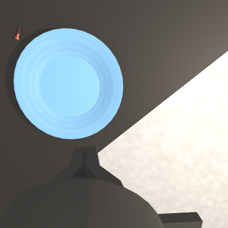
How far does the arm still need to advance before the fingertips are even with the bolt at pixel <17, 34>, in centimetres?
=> 32.4cm
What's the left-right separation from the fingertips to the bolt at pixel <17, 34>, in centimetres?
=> left 16.9cm
